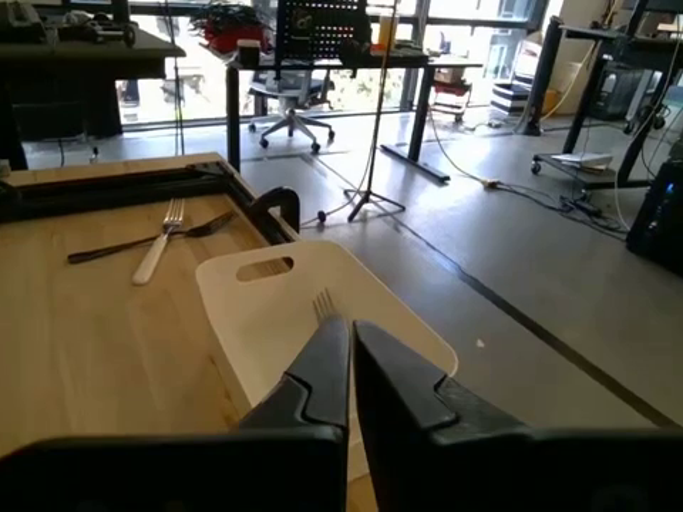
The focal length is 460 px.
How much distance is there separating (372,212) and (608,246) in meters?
1.335

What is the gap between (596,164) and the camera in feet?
10.862

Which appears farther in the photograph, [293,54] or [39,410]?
[293,54]

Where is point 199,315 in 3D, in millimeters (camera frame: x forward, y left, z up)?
(454, 142, -59)

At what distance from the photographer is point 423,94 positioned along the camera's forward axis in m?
3.278

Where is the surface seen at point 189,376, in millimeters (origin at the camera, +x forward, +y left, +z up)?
(384, 129, -102)

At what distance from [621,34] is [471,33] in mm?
2102

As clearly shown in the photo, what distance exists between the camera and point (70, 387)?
1.177 feet

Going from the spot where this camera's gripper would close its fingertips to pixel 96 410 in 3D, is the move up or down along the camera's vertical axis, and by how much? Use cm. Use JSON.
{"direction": "down", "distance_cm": 10.1}

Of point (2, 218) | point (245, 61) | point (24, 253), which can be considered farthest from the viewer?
point (245, 61)

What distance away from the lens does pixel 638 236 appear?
264.1 cm

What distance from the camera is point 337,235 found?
2.473 metres

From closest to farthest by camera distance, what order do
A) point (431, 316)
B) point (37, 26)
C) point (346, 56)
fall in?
point (37, 26), point (431, 316), point (346, 56)

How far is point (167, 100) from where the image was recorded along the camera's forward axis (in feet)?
11.398

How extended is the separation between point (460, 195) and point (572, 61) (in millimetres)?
2664

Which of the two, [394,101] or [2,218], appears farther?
[394,101]

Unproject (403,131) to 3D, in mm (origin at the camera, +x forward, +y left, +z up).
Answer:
(3931, -518, 1052)

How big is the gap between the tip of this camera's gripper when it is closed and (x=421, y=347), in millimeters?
244

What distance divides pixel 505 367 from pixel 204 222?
4.698ft

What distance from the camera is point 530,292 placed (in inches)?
85.61

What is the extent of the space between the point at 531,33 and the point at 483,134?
150.5 centimetres

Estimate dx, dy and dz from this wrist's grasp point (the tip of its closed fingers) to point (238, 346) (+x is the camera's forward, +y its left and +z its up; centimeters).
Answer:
(30.6, 9.9, -6.4)

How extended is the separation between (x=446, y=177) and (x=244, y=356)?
3.089m

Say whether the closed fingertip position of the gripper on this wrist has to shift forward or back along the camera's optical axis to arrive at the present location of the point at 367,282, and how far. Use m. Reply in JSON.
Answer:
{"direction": "forward", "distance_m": 0.289}

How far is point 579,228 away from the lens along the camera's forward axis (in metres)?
2.845

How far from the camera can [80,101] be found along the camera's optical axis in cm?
301.6

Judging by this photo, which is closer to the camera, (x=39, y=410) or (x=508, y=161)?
(x=39, y=410)
